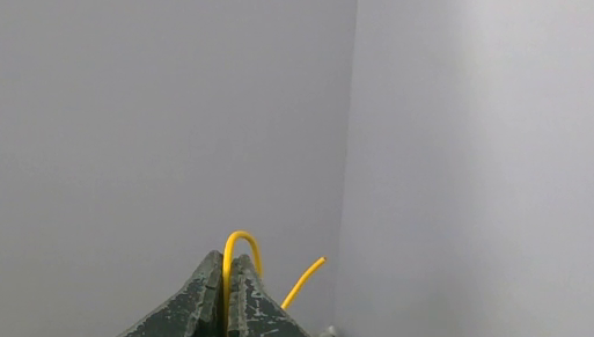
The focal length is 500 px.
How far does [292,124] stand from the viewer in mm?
896

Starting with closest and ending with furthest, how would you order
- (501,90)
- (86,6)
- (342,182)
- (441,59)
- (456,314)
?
(86,6) < (501,90) < (441,59) < (456,314) < (342,182)

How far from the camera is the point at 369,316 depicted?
3.471 feet

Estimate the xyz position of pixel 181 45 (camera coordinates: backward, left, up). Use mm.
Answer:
(-713, 167, 174)

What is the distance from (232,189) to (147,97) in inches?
8.76

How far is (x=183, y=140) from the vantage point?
755 millimetres

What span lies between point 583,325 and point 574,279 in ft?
0.231

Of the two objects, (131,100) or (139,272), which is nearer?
(131,100)

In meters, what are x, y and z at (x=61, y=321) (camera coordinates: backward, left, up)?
(-0.697, 0.349, -0.226)

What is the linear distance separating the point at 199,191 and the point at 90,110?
22.4cm

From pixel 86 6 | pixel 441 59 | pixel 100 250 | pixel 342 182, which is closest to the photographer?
pixel 86 6

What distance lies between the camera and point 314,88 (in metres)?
0.906

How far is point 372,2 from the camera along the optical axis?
892mm

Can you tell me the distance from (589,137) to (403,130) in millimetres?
290

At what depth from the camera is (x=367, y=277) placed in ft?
3.406

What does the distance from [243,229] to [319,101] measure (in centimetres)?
26.9

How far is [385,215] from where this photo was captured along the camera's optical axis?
969mm

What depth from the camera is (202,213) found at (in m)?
0.815

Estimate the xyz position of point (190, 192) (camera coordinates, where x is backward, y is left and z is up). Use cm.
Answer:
(-78.8, 17.2, -3.9)

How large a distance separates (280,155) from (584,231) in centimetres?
47.2

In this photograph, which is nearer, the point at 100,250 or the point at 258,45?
the point at 100,250

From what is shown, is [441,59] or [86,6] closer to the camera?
[86,6]

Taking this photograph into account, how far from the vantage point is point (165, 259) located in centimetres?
79.0
